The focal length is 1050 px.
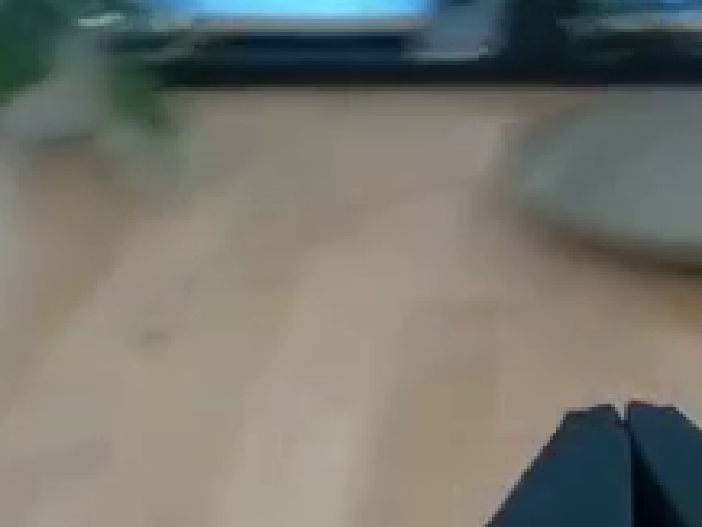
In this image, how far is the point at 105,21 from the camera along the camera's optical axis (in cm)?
64.1

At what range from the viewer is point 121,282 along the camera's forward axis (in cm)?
50.1

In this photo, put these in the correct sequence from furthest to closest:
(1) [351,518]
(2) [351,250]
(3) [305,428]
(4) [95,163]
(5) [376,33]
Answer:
(5) [376,33], (4) [95,163], (2) [351,250], (3) [305,428], (1) [351,518]

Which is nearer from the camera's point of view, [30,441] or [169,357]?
[30,441]

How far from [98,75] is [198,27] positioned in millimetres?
176

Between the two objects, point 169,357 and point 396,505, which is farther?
point 169,357

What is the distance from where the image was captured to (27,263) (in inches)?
20.84

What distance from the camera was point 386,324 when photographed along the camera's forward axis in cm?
44.9

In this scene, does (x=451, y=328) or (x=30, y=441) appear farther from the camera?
(x=451, y=328)

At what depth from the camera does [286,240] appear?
1.732 feet

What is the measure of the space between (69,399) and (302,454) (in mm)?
101

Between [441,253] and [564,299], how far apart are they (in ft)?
0.23

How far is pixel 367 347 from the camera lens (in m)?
0.43

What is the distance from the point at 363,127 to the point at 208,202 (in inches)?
5.00

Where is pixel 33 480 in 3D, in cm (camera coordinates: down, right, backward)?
(7.5, -10.7, -38.3)

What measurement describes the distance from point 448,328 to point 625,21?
1.181ft

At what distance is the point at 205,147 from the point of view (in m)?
0.65

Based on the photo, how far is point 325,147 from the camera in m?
0.63

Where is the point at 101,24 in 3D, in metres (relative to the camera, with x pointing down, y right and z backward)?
(-0.140, -0.142, -0.638)

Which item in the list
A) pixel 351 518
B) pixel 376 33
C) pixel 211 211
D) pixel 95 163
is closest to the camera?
pixel 351 518

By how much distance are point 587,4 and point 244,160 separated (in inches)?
10.30

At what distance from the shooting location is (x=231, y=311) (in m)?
0.47

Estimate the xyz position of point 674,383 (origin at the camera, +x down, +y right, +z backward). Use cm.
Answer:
(4.7, 12.5, -39.3)
